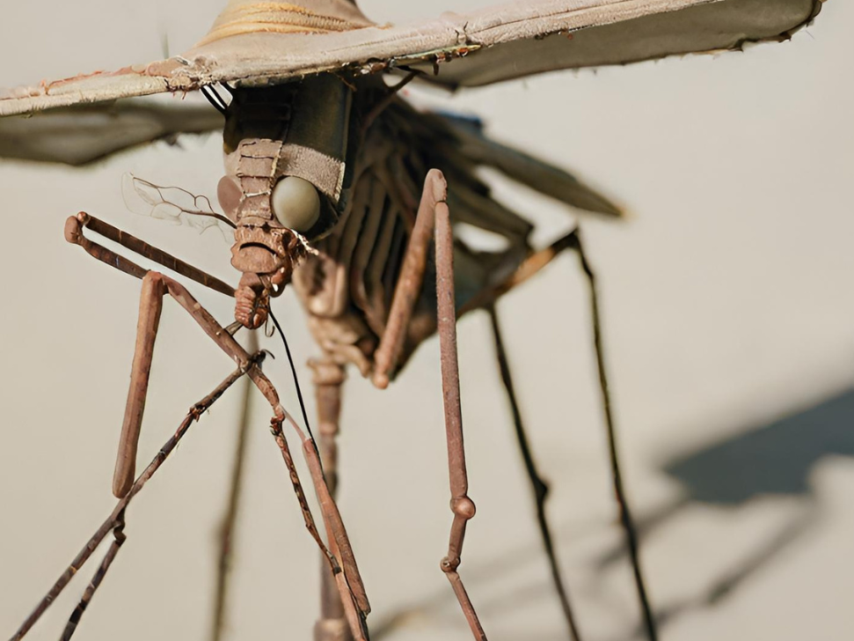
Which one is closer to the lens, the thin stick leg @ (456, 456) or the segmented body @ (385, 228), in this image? thin stick leg
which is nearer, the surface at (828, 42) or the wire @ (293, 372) wire @ (293, 372)
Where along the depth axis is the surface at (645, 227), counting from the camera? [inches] 44.0
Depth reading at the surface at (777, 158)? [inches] 43.1
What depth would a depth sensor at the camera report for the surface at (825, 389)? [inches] 43.6
